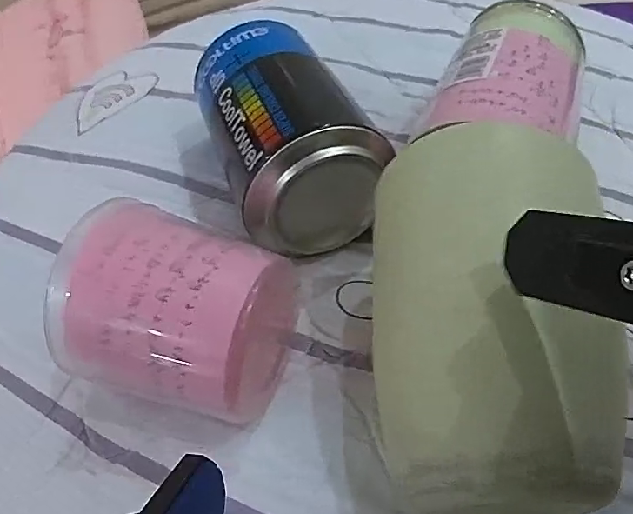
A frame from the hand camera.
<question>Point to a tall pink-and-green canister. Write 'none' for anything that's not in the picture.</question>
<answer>(509, 77)</answer>
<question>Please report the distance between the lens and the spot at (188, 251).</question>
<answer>Seen from the camera, the spot at (188, 251) lies at a depth of 0.164 m.</answer>
